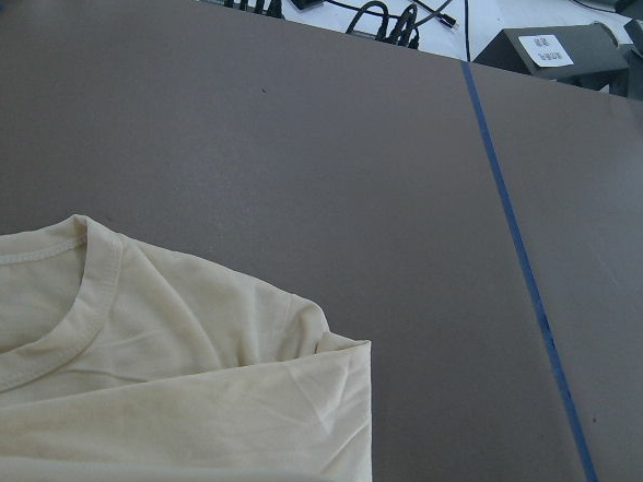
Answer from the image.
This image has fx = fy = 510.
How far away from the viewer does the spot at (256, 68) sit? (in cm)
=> approximately 39.4 cm
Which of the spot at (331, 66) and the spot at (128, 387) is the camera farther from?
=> the spot at (331, 66)
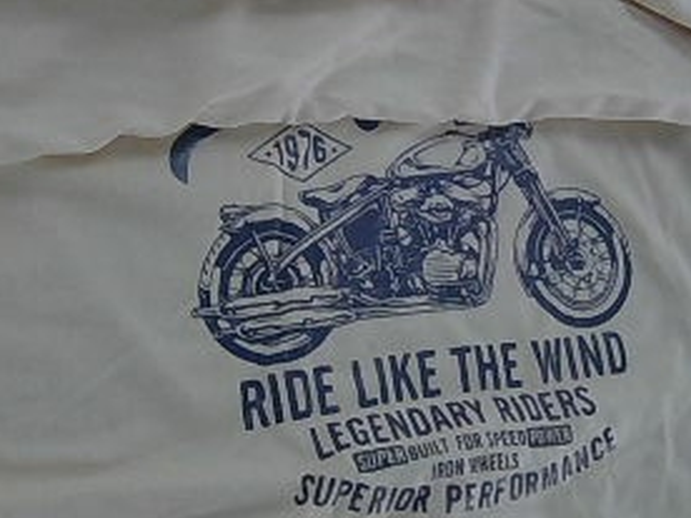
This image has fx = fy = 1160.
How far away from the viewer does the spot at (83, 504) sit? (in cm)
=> approximately 36.9 cm
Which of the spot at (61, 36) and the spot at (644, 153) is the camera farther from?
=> the spot at (644, 153)
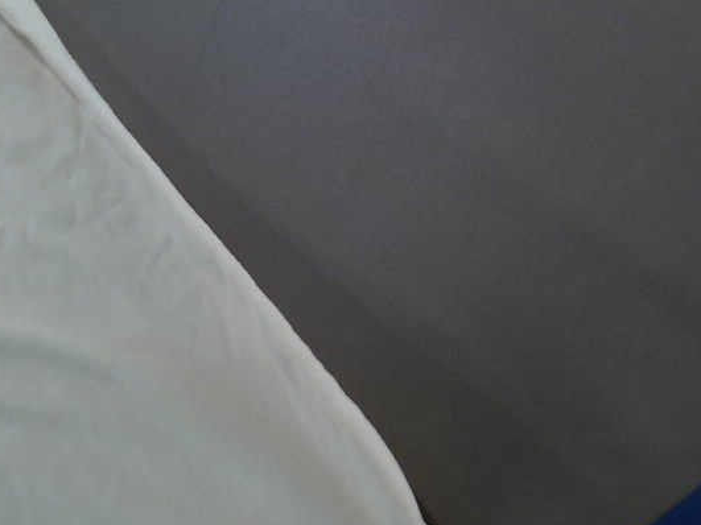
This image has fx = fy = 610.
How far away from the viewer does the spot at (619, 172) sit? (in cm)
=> approximately 18.1 cm
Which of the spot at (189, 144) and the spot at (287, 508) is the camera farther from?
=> the spot at (189, 144)
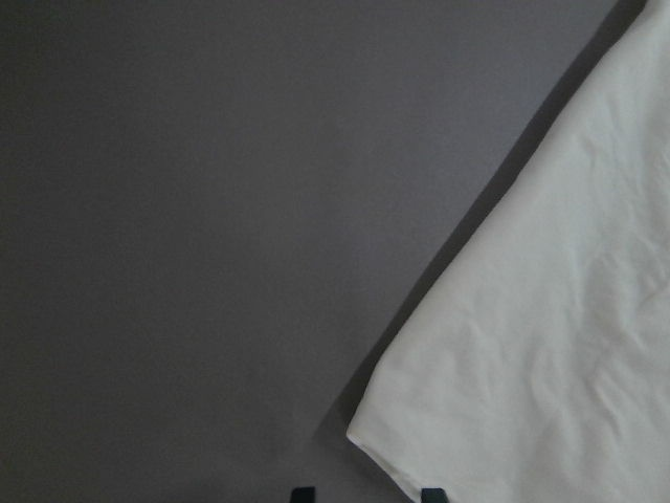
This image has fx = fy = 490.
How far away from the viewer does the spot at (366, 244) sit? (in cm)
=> approximately 19.2 cm
